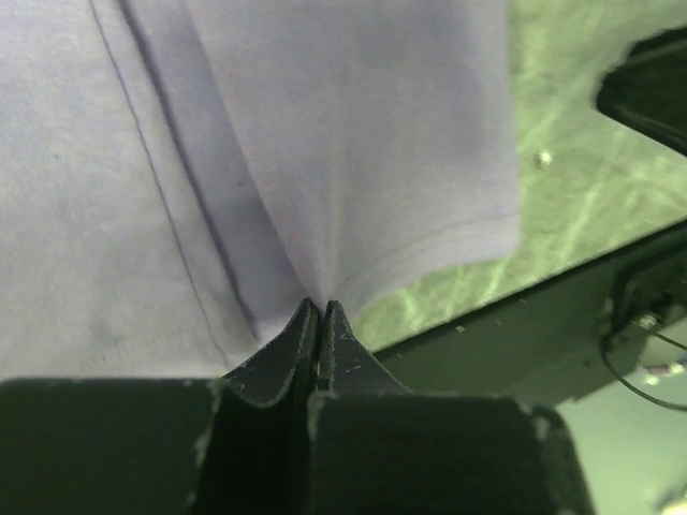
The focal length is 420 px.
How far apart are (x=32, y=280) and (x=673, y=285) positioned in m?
0.354

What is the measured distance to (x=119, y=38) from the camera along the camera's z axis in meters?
0.111

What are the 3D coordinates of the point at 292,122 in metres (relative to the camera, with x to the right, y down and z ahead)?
(-0.017, -0.046, 0.142)

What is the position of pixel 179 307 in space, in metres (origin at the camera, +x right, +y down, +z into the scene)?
(-0.060, 0.017, 0.155)

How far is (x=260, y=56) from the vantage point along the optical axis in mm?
129

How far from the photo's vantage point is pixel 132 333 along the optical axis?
0.153 m

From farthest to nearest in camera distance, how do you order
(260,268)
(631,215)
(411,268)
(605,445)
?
(605,445) > (631,215) > (411,268) > (260,268)

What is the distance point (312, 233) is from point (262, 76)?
0.057 meters

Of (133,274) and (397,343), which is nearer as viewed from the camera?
(133,274)

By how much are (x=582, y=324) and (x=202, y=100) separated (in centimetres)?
26.1

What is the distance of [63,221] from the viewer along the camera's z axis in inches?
4.98

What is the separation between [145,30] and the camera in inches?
4.44

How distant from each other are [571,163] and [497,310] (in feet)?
0.275

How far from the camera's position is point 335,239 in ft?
0.542

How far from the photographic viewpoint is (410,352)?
0.711 feet

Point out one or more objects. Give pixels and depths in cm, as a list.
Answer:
- lavender cloth [322,140]: 14.9 cm

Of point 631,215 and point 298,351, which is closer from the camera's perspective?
point 298,351

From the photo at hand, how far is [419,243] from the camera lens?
0.187 meters
